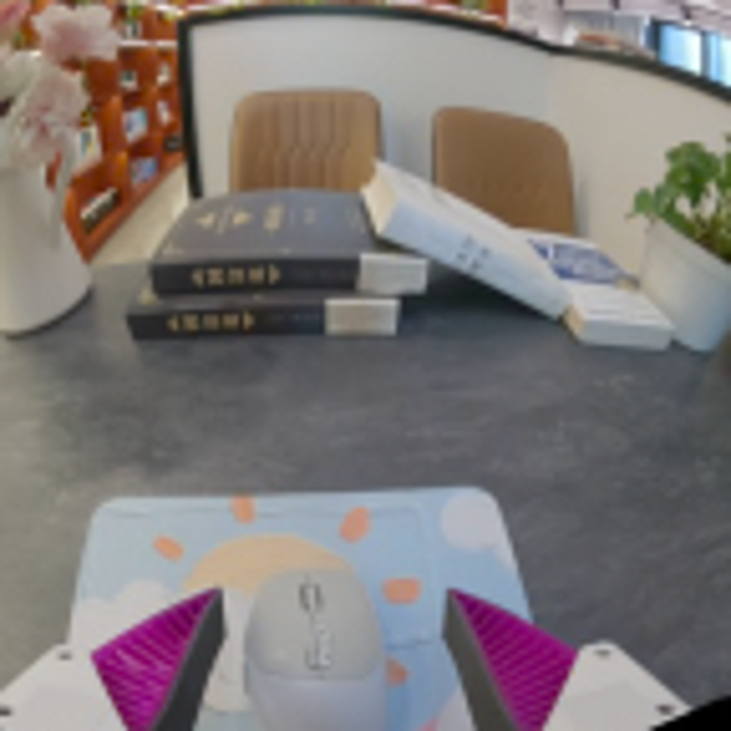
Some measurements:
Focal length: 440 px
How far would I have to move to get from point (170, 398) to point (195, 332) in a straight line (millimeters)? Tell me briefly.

76 mm

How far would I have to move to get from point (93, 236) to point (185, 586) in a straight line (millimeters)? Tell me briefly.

2670 mm

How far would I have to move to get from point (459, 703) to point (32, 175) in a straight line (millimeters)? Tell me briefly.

523 mm

